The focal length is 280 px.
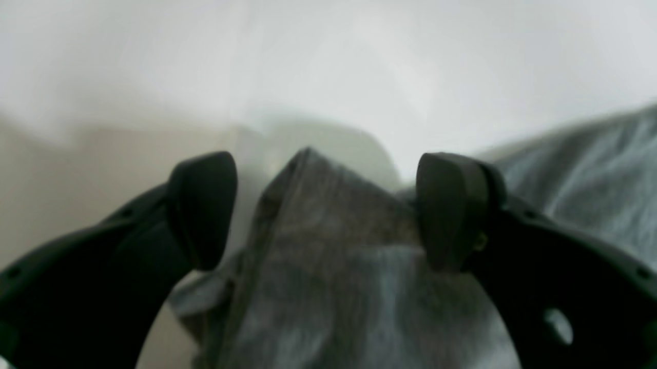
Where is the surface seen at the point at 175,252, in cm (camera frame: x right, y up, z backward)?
(-4.4, -1.8, -7.6)

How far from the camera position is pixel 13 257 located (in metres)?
0.114

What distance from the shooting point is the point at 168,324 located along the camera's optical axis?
0.110 metres

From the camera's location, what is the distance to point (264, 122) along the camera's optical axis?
0.124 m

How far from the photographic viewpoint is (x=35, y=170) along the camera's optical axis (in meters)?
0.115

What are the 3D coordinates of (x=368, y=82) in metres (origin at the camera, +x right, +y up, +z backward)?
(0.016, 0.048, -0.128)

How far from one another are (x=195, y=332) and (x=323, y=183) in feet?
0.249

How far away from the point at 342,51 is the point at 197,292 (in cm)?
11.6

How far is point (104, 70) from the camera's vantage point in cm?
11.8

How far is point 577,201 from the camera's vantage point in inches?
5.27

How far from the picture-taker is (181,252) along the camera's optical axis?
79mm

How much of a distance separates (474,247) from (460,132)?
7.3 centimetres

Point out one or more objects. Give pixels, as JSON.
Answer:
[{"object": "t-shirt", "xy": [328, 267]}]

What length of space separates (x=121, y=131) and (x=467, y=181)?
135mm

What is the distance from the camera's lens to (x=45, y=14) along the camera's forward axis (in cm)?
11.5
